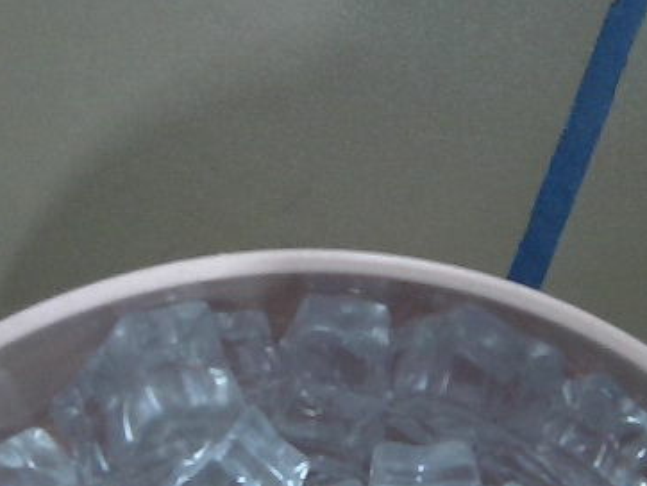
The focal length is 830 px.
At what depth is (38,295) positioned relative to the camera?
224 mm

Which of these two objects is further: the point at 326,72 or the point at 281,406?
the point at 326,72

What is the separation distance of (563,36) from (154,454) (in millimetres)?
147

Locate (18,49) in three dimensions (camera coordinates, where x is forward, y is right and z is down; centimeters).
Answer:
(21.8, -8.0, -5.1)

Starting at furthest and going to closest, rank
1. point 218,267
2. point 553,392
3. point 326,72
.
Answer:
point 326,72 → point 553,392 → point 218,267

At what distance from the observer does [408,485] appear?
176 mm

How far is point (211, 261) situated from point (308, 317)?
0.181 ft

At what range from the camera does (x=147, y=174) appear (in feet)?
0.726

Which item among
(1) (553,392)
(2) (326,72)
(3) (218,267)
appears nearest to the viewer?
(3) (218,267)

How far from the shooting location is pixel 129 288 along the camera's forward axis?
123mm

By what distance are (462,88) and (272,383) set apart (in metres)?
0.096

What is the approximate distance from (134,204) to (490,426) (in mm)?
111

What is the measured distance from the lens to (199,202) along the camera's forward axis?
0.728ft

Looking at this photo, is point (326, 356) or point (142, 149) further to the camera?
point (142, 149)

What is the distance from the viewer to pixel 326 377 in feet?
0.572

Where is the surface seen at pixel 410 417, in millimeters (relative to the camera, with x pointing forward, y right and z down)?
(174, 18, 37)

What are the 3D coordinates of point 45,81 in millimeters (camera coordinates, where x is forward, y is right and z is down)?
(219, -73, -43)

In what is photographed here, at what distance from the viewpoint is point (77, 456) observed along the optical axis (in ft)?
0.576

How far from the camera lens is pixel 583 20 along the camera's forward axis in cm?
21.7

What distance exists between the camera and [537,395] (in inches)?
6.34

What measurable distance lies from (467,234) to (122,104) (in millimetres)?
98

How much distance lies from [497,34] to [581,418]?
0.107 metres

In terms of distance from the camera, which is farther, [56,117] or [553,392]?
[56,117]
